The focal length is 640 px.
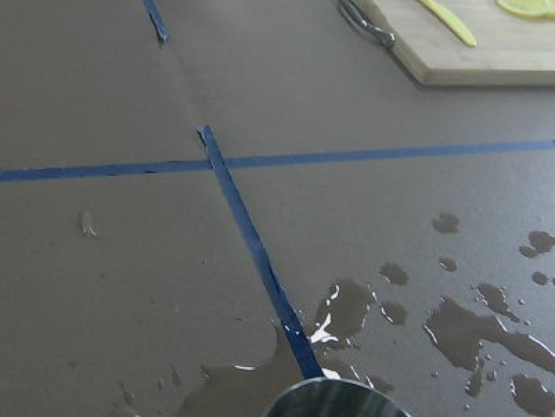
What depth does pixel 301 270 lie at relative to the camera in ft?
1.213

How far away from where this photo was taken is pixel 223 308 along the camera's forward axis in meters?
0.337

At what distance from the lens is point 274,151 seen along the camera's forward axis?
0.448 m

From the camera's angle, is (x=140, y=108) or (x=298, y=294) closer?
(x=298, y=294)

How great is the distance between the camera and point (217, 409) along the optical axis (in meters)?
0.293

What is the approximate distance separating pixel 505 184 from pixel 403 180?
84 millimetres

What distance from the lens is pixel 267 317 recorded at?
13.34 inches

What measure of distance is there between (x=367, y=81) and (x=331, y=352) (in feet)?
0.947

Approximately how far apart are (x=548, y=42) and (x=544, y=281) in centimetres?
34.3

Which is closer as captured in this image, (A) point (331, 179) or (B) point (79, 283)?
(B) point (79, 283)

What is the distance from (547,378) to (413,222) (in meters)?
0.124

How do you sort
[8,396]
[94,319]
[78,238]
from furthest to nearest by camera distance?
[78,238], [94,319], [8,396]

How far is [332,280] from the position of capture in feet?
1.210

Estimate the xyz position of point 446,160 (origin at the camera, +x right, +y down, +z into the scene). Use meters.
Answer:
(0.127, -0.036, 0.486)

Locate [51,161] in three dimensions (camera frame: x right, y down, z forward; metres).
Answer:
(-0.138, -0.029, 0.390)

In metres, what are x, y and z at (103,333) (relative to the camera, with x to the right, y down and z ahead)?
(-0.084, 0.060, 0.309)

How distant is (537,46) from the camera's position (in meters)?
0.641

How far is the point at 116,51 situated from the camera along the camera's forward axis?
19.54 inches

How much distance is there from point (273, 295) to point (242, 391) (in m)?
0.063

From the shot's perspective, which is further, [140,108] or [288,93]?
[288,93]

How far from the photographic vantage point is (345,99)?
52.0 centimetres

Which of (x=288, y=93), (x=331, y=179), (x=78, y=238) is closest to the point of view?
(x=78, y=238)

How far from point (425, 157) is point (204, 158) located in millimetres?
170
